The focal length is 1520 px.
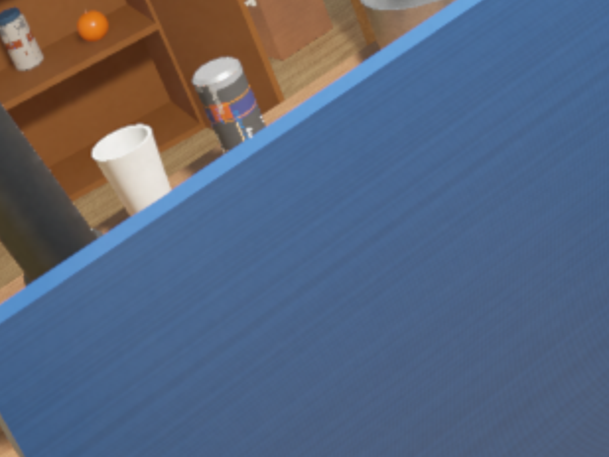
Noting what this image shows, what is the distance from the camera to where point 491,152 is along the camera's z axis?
40.00 inches

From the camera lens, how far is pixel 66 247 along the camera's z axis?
3.986 ft

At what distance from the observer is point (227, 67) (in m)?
1.571

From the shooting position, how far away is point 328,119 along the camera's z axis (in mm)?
935

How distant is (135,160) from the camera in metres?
1.572

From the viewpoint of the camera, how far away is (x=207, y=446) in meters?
0.944

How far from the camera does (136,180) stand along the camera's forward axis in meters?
1.583

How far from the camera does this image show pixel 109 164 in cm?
157.3

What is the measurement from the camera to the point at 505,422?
3.561ft
